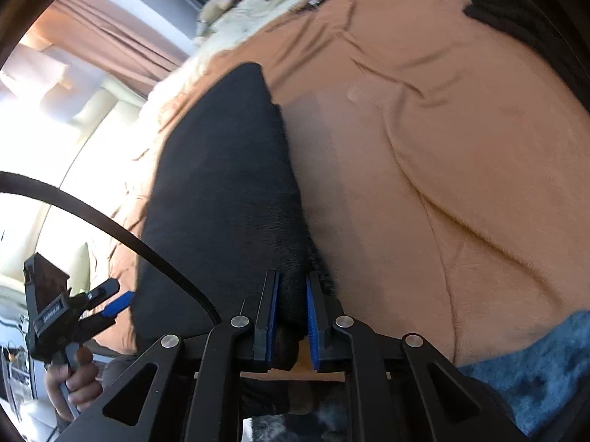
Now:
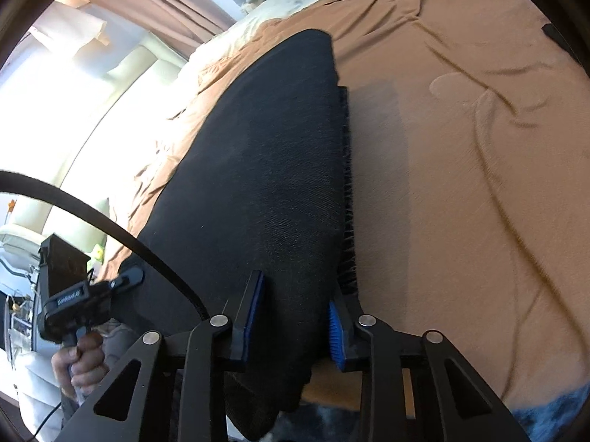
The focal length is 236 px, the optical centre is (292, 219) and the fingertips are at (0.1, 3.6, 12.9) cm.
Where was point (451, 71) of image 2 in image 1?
[366, 75]
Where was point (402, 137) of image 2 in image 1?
[324, 140]
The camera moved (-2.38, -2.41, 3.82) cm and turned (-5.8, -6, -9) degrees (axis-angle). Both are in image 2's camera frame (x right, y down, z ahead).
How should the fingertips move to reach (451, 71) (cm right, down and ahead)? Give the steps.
In image 1: (366, 75)
Lens distortion: too large to triangulate
Estimated depth ≈ 17.3 cm
Right of the camera ≈ 17.2 cm
Down from the camera ≈ -16.1 cm
From the fingertips = (right, down, depth) - fingertips = (17.2, -16.1, 17.3) - (0.1, 3.6, 12.9) = (17.1, -19.7, 4.4) cm
Between the fingers? no
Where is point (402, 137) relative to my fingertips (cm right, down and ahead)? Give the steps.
In image 1: (324, 140)
Lens distortion: too large to triangulate
Estimated depth ≈ 17.0 cm
Right of the camera ≈ 9.0 cm
Down from the camera ≈ -6.8 cm
From the fingertips = (right, down, depth) - fingertips = (9.0, -6.8, 17.0) - (0.1, 3.6, 12.9) = (8.9, -10.4, 4.1) cm
Between the fingers? no
